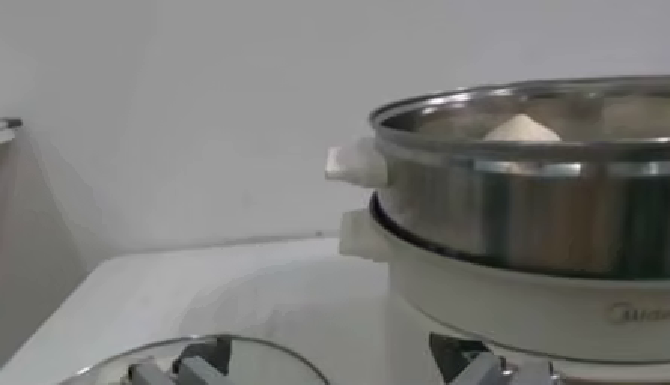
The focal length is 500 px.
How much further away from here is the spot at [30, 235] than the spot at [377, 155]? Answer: The distance from the camera to the spot at [30, 235] minus the distance to the spot at [377, 155] comes out to 36.4 cm.
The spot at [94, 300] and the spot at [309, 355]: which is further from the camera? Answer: When the spot at [94, 300] and the spot at [309, 355] are compared by camera distance, the farther is the spot at [94, 300].
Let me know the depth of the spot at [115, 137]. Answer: The z-distance from the camera to the spot at [115, 137] is 69.5 cm.
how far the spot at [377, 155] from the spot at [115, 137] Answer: A string stretched from the spot at [377, 155] to the spot at [115, 137] would measure 48.2 cm.
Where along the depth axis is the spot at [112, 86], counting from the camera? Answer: The distance between the lens and the spot at [112, 86] is 67.6 cm.
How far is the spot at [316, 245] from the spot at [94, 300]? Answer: The spot at [316, 245] and the spot at [94, 300] sit about 30.8 cm from each other.
